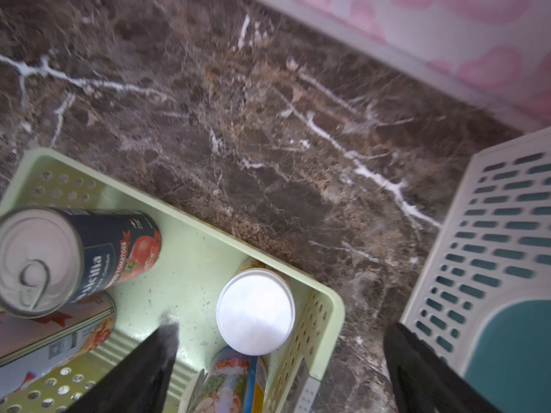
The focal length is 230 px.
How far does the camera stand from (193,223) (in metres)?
0.20

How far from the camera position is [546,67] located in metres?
0.24

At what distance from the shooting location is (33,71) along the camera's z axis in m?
0.29

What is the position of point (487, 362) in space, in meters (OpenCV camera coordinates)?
(0.151, 0.104, 0.163)

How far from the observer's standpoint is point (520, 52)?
237 mm

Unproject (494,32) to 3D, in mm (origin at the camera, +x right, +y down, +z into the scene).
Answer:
(222, -165, 233)

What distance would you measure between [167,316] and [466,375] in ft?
0.93

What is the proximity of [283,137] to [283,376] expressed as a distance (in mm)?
241

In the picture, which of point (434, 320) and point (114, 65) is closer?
point (434, 320)

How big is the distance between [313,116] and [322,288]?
18.6 cm

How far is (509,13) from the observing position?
215mm

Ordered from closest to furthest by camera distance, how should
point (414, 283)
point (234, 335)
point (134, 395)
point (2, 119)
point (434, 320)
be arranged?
point (134, 395)
point (234, 335)
point (434, 320)
point (414, 283)
point (2, 119)

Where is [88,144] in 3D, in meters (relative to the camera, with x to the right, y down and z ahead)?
(-0.227, -0.070, 0.283)

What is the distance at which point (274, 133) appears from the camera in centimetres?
27.9

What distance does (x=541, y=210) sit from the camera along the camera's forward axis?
0.572 ft

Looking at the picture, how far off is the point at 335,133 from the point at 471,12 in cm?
16.4

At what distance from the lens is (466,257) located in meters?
0.22

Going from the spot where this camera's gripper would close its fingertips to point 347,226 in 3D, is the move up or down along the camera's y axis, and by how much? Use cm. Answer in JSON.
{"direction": "up", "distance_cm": 2.9}

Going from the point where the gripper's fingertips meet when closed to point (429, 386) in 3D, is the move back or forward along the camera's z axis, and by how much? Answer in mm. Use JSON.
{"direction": "back", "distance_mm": 26}

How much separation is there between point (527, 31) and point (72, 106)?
1.630 ft

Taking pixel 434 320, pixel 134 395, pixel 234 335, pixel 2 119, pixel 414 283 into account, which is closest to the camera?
pixel 134 395

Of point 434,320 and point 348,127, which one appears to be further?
point 348,127

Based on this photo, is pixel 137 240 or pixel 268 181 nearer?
pixel 137 240

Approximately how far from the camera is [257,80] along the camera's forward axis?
283mm

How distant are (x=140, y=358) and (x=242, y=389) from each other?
0.16 m

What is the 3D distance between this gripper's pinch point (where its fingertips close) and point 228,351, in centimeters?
18.6

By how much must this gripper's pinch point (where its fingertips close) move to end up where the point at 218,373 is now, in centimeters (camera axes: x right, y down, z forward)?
(-5.4, 9.5, 12.2)
